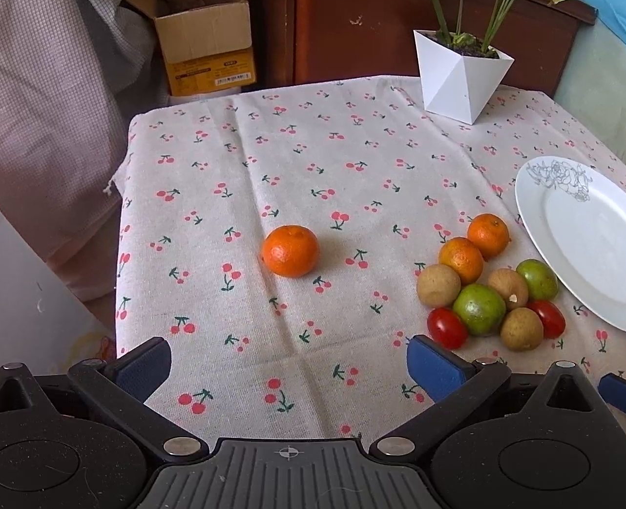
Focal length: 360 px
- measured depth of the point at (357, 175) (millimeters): 287
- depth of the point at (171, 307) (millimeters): 199
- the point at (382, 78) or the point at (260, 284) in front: point at (260, 284)
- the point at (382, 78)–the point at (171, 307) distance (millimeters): 347
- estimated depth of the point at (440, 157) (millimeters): 306
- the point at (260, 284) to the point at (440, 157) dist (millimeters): 203
